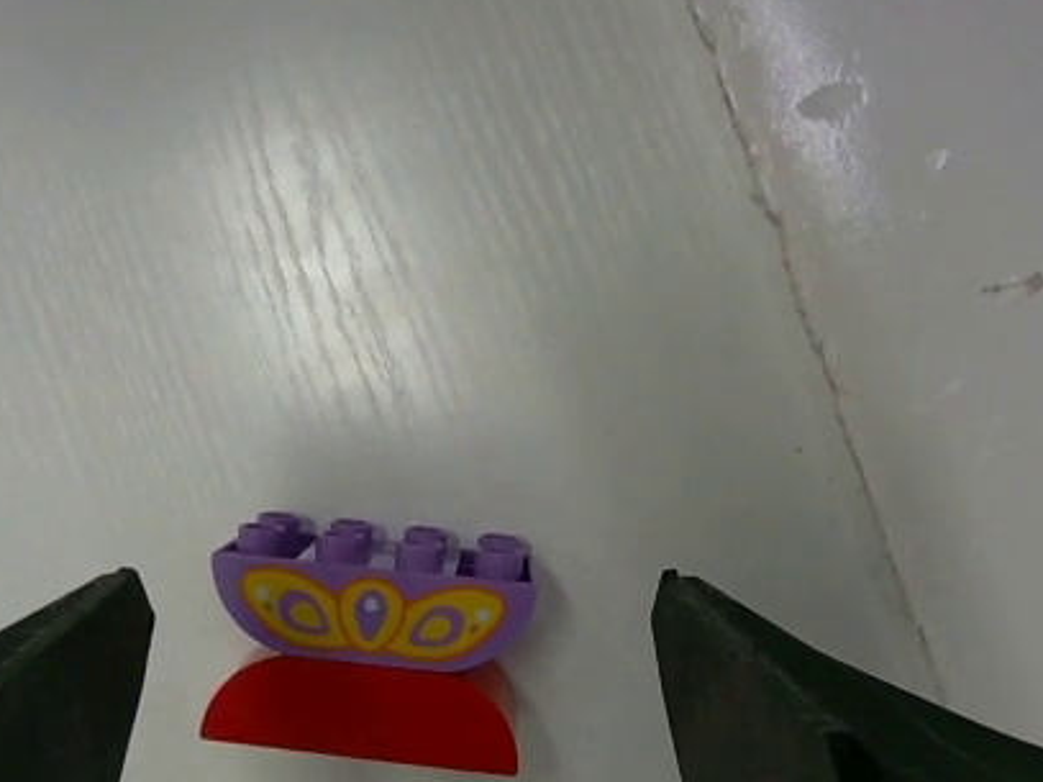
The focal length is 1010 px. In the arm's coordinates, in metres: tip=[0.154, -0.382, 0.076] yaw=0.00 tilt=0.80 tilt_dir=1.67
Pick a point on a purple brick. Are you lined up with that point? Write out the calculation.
Purple brick: at (372, 598)
Going straight down, the gripper lands at: (435, 550)
Offset right in the picture ≈ -0.011 m
Offset up in the picture ≈ -0.008 m
Picture right, in the arm's axes = (cos(yaw), sin(yaw)) = (cos(0.00), sin(0.00)) = (1.000, 0.000)
Picture up, in the arm's axes = (-sin(yaw), cos(yaw)) = (0.000, 1.000)
Move = offset right × picture right + offset up × picture up = -0.011 × (1.000, 0.000) + (-0.008) × (0.000, 1.000) = (-0.011, -0.008) m
Target = tip + move = (0.154, -0.382) + (-0.011, -0.008) = (0.143, -0.390) m
Distance to move = √((-0.011)² + (-0.008)²) = 0.014 m
Lined up (within 0.02 m)? 0.014 < 0.02, so yes
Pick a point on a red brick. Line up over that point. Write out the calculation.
Red brick: at (357, 719)
Going straight down, the gripper lands at: (435, 550)
Offset right in the picture ≈ -0.016 m
Offset up in the picture ≈ -0.034 m
Picture right, in the arm's axes = (cos(yaw), sin(yaw)) = (cos(0.00), sin(0.00)) = (1.000, 0.000)
Picture up, in the arm's axes = (-sin(yaw), cos(yaw)) = (0.000, 1.000)
Move = offset right × picture right + offset up × picture up = -0.016 × (1.000, 0.000) + (-0.034) × (0.000, 1.000) = (-0.016, -0.034) m
Target = tip + move = (0.154, -0.382) + (-0.016, -0.034) = (0.138, -0.416) m
Distance to move = √((-0.016)² + (-0.034)²) = 0.038 m
Already lined up (within 0.02 m)? 0.038 ≥ 0.02, so no
